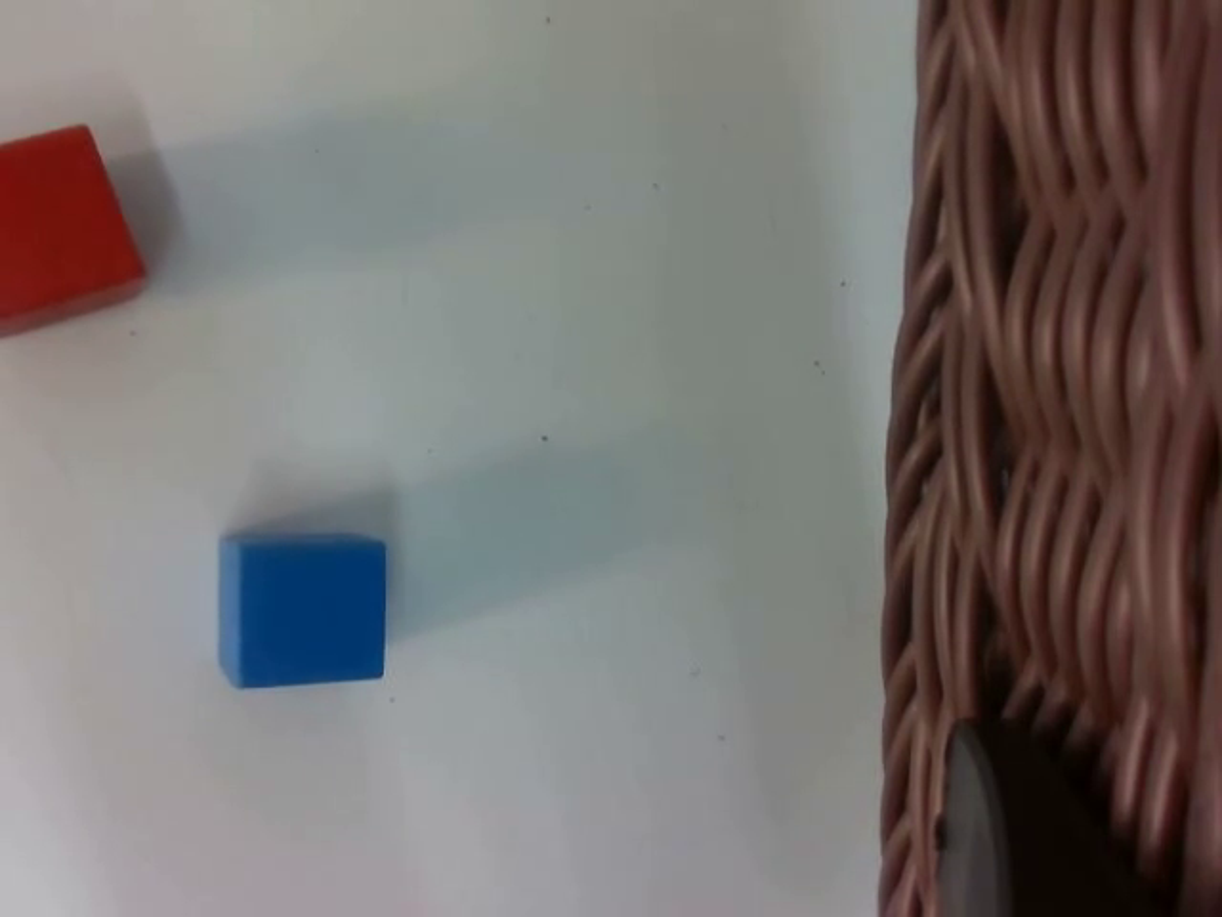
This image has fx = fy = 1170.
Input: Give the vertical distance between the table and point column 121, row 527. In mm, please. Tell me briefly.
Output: It's 0 mm up.
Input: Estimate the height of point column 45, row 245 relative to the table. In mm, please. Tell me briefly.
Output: Its height is 29 mm.
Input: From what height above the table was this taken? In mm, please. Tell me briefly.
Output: The camera is at 265 mm.
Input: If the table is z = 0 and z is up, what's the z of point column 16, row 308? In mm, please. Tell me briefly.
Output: Its height is 28 mm.
